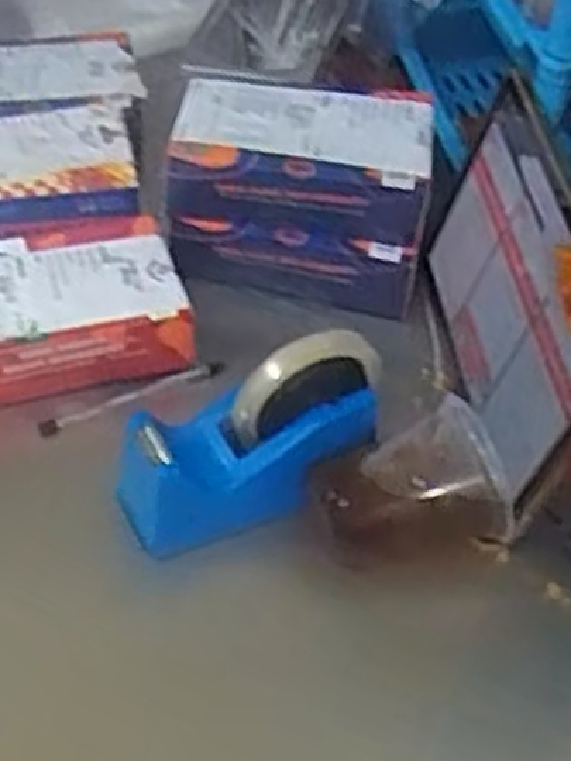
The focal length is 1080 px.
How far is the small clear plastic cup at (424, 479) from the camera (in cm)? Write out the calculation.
Endpoints: (313, 479), (505, 479)
Actual size ~ 11.3 cm
Size in pixels = 505 - 313 = 192 px
Depth = focal length * actual size / size in pixels = 1080 * 11.3 / 192 = 63.6 cm
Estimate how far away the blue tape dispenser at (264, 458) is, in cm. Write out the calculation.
Endpoints: (117, 500), (380, 379)
Actual size ~ 17.5 cm
Size in pixels = sqrt((380 - 117)**2 + (500 - 379)**2) = 289 px
Depth = focal length * actual size / size in pixels = 1080 * 17.5 / 289 = 65.4 cm
